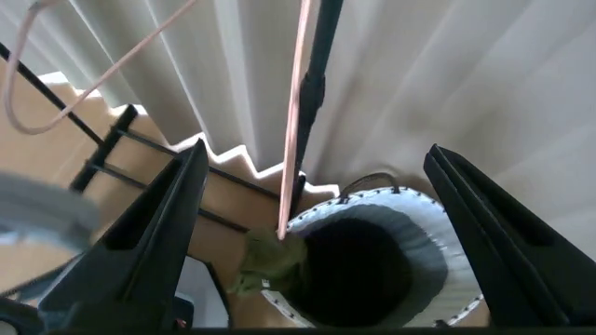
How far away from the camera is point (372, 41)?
513mm

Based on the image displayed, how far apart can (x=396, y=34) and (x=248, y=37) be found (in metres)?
0.29

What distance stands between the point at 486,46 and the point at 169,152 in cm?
103.0

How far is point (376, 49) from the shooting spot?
52.6cm

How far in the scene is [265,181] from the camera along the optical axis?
1.12 m

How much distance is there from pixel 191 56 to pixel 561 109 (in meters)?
0.76

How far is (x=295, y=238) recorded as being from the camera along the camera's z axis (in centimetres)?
70.0

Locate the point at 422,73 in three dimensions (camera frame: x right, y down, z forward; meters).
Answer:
(0.220, -0.164, 0.533)

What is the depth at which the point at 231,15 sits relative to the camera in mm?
557

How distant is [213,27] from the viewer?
2.015ft

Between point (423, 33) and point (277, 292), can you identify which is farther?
point (277, 292)

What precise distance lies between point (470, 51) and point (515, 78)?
0.300 feet

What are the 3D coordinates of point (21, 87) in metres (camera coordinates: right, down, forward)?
(-1.071, -0.311, 1.161)

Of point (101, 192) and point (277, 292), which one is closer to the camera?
point (277, 292)

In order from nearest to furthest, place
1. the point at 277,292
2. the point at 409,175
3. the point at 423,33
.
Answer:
the point at 423,33 < the point at 277,292 < the point at 409,175

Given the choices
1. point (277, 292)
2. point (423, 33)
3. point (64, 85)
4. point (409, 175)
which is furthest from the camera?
point (64, 85)

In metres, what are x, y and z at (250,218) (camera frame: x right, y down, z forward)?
(-0.165, 0.181, 1.080)

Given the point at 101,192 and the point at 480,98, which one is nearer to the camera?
the point at 480,98

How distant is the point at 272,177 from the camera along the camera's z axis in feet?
3.72

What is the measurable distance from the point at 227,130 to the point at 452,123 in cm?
71.8

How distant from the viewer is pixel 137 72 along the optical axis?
0.85 meters

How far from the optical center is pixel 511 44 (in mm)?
433

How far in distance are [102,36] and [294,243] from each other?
2.202 ft
